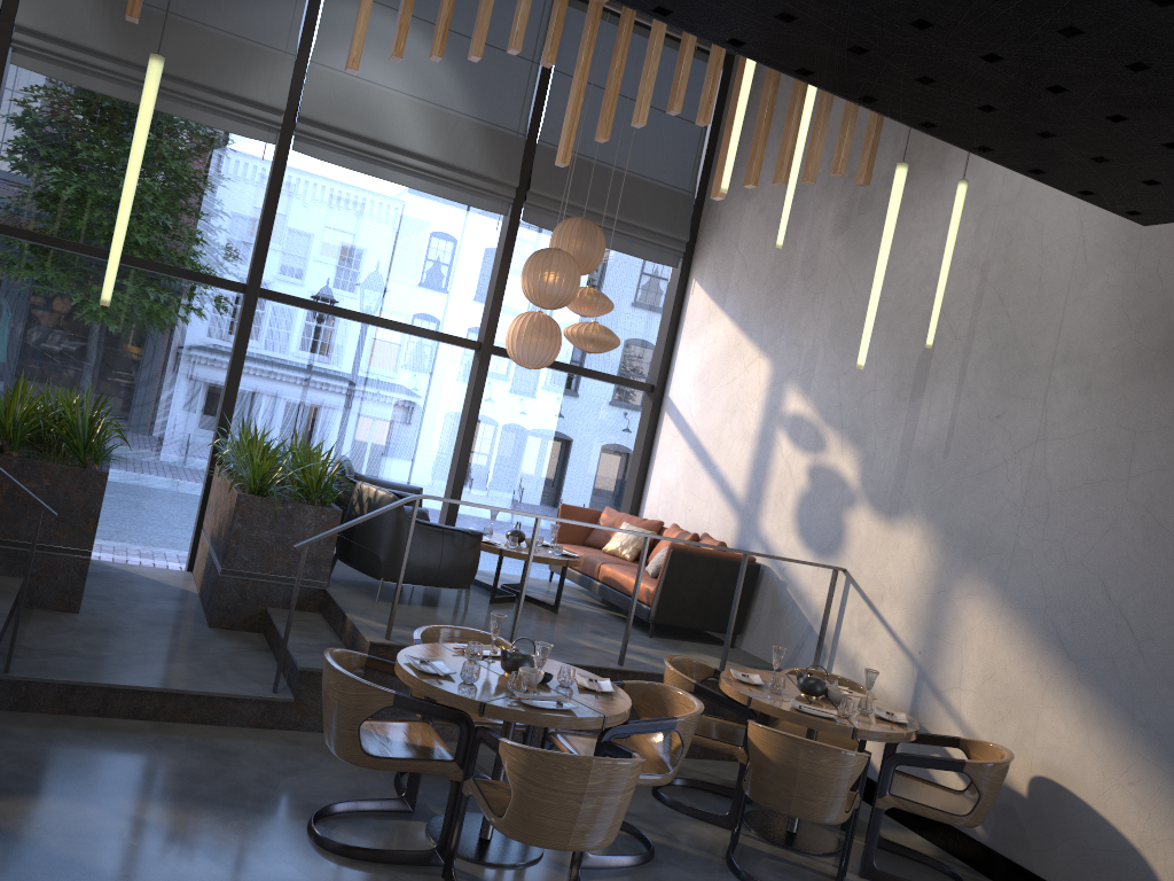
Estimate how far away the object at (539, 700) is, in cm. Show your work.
Edges: (510, 697), (577, 703)
Real size ≈ 28.6 cm
Size in pixels = √((577 − 510)² + (703 − 697)²) = 67 px
Focal length ≈ 1020 px
Distance = focal length × real size / size in pixels = 1020 × 28.6 / 67 = 435.4 cm
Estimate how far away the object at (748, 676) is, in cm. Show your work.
Edges: (731, 675), (762, 681)
Real size ≈ 17.9 cm
Size in pixels = √((762 − 731)² + (681 − 675)²) = 32 px
Distance = focal length × real size / size in pixels = 1020 × 17.9 / 32 = 570.6 cm
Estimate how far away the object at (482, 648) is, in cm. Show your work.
Edges: (450, 648), (501, 650)
Real size ≈ 25.2 cm
Size in pixels = √((501 − 450)² + (650 − 648)²) = 51 px
Distance = focal length × real size / size in pixels = 1020 × 25.2 / 51 = 504.0 cm
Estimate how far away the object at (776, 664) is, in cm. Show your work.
Edges: (779, 645), (777, 690)
Real size ≈ 25.2 cm
Size in pixels = √((779 − 777)² + (690 − 645)²) = 45 px
Distance = focal length × real size / size in pixels = 1020 × 25.2 / 45 = 571.2 cm
